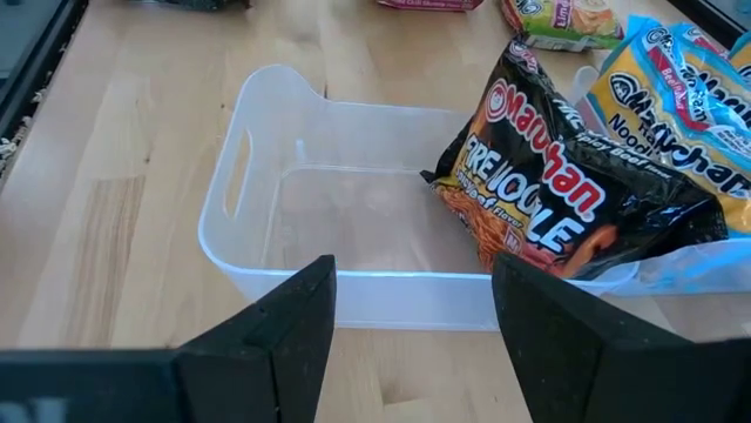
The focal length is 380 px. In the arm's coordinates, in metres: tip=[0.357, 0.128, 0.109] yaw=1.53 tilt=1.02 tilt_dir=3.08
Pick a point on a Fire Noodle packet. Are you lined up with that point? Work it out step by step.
Fire Noodle packet: at (565, 200)
Going straight down, the gripper lands at: (387, 380)
Gap right in the image: about 0.073 m
Gap up in the image: about 0.053 m
Image right, in the arm's axes = (cos(yaw), sin(yaw)) = (cos(1.53), sin(1.53)) = (0.041, 0.999)
Image up, in the arm's axes = (-sin(yaw), cos(yaw)) = (-0.999, 0.041)
Move = gap right * image right + gap up * image up = 0.073 * (0.041, 0.999) + 0.053 * (-0.999, 0.041) = (-0.050, 0.075) m
Target = tip + move = (0.357, 0.128) + (-0.050, 0.075) = (0.307, 0.203) m
Distance to move = sqrt((-0.050)^2 + 0.075^2) = 0.090 m
Lined up (within 0.02 m)? 0.090 >= 0.02, so no
